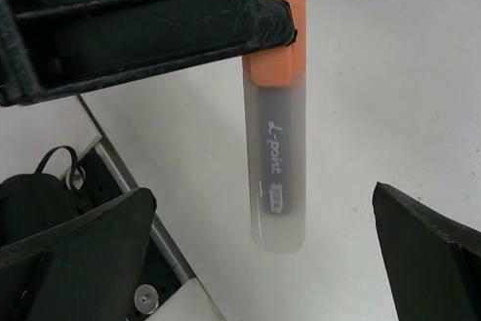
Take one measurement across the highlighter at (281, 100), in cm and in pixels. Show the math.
Actual size ≈ 2.3 cm
Edges: (244, 102), (306, 99)
Size in the image = sqrt((306 - 244)^2 + (102 - 99)^2) = 62 px
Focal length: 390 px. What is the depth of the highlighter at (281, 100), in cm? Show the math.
Distance = focal length * actual size / size in the image = 390 * 2.3 / 62 = 14.5 cm
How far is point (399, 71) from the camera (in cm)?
35.9
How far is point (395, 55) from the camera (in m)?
0.363
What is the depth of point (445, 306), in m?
0.087
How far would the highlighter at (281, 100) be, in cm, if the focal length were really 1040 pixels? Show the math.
Distance = focal length * actual size / size in the image = 1040 * 2.3 / 62 = 38.6 cm
